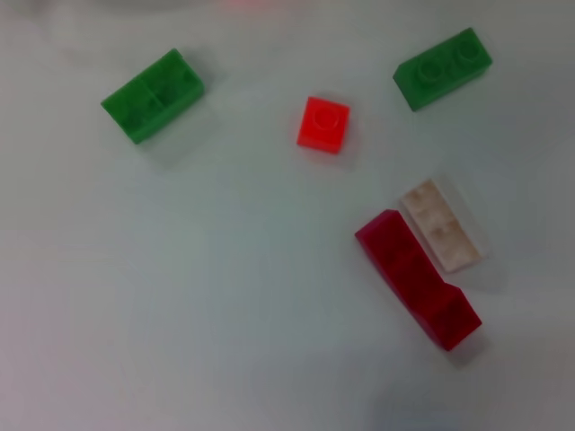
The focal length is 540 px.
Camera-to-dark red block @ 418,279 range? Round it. Approx. 19 cm.
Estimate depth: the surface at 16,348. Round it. Approx. 19 cm.
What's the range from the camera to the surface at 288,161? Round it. Approx. 20 cm.
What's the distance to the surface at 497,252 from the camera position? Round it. Approx. 20 cm.
